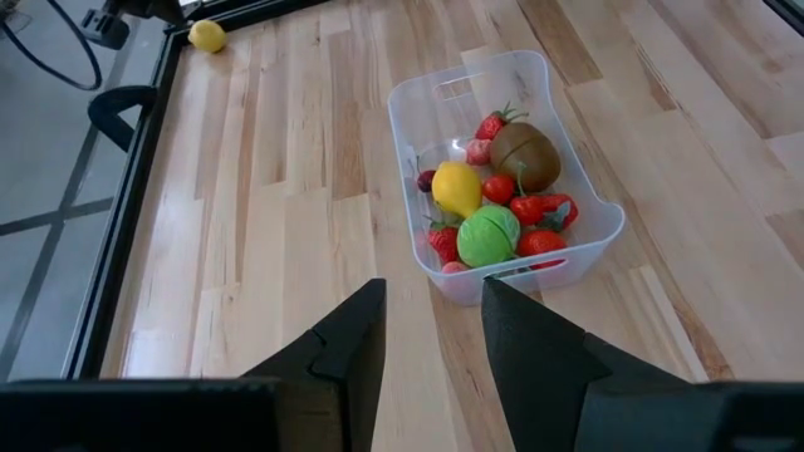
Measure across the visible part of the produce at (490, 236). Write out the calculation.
True size ≈ 4.4 cm
Edges: (459, 236), (518, 236)
Apparent size = 518 - 459 = 59 px
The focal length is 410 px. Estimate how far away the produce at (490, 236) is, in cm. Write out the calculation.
Depth = focal length * true size / apparent size = 410 * 4.4 / 59 = 30.6 cm
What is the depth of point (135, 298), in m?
0.406
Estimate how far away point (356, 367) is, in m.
0.065
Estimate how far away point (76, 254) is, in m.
1.616
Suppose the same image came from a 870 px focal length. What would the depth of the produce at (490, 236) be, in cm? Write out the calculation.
Depth = focal length * true size / apparent size = 870 * 4.4 / 59 = 64.9 cm
